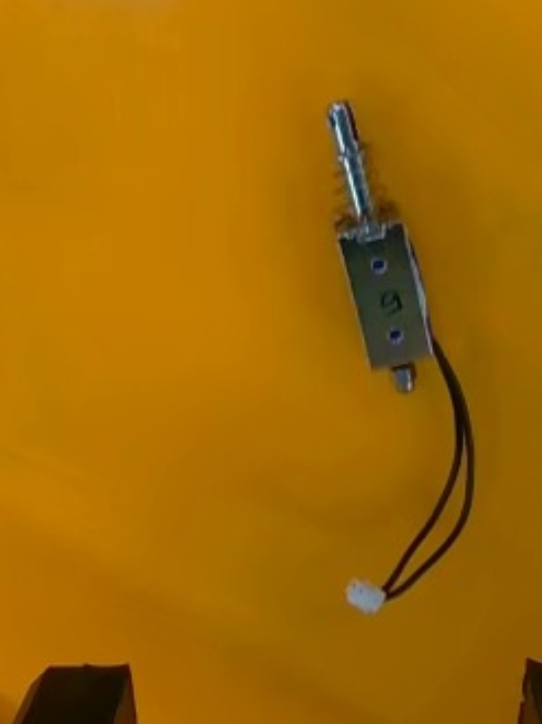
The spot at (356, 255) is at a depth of 6.6 in.
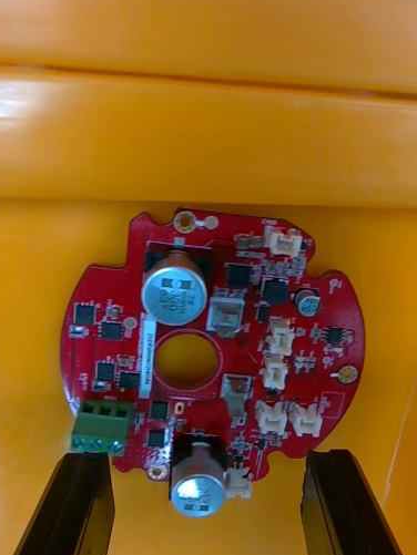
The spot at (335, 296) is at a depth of 5.0 in.
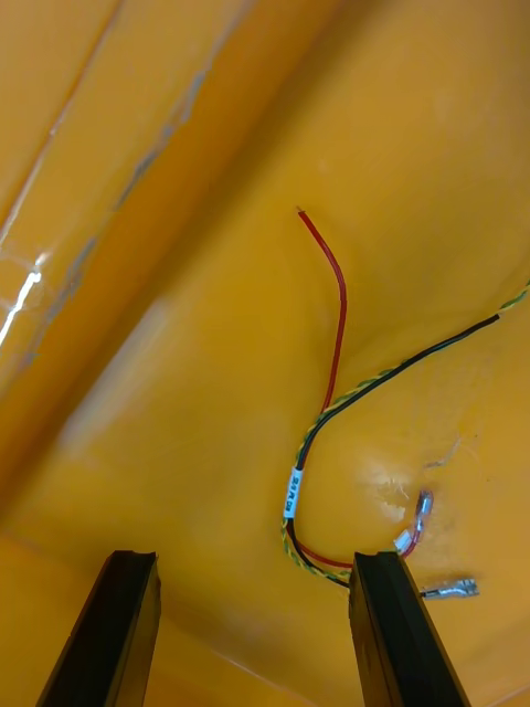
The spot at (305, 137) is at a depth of 5.0 in.
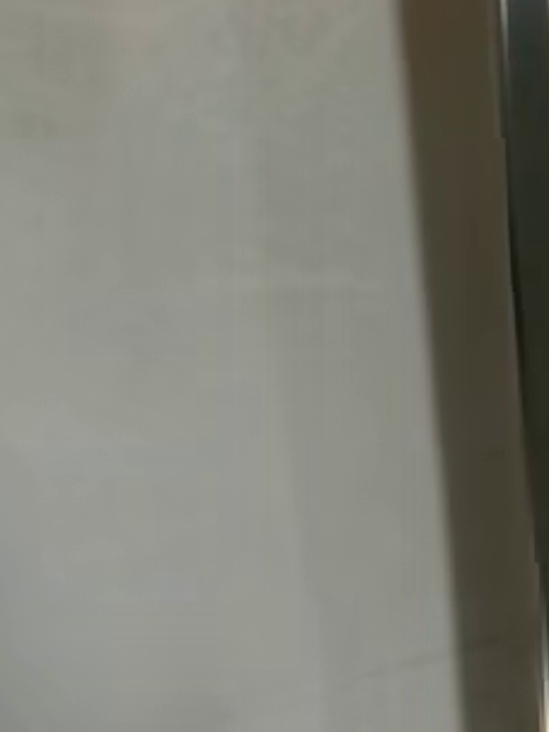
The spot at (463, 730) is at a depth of 9.1 in.
